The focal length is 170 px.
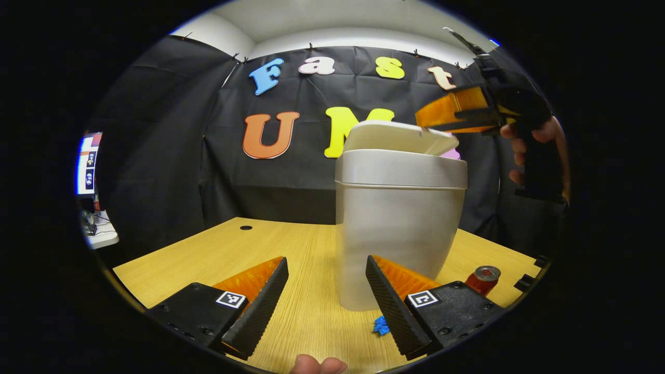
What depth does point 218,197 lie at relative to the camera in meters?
0.744

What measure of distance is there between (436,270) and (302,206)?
623 millimetres

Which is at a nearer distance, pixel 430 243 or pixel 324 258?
pixel 430 243

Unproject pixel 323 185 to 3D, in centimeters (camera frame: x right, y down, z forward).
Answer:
(-3.0, -2.6, 73.1)

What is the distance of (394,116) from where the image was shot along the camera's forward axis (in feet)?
2.379

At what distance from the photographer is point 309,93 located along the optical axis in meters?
0.746

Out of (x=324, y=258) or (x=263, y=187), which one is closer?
(x=324, y=258)

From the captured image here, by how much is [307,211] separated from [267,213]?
19.7 centimetres

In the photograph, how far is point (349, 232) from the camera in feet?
0.585

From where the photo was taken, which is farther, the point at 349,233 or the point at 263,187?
the point at 263,187

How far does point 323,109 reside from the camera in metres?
0.742

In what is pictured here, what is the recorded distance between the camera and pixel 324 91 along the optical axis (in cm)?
74.3

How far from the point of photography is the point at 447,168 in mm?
159

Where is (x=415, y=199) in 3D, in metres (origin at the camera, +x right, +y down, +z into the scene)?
(0.092, 0.010, 0.163)

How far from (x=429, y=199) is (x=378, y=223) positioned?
67mm

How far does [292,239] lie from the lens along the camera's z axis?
510 millimetres

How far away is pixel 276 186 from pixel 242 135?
1.209ft

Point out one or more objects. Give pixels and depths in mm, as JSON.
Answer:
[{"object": "bin", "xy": [399, 228], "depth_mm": 169}]
